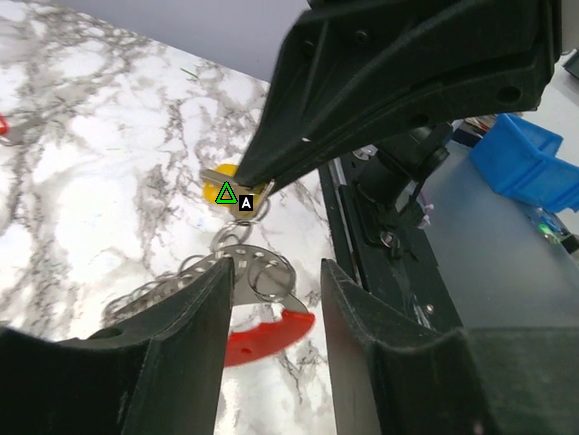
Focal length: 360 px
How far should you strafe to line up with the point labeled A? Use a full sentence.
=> Measured sideways from the fingers, the position of the point labeled A is 0.025 meters left.
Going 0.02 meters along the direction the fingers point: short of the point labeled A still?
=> yes
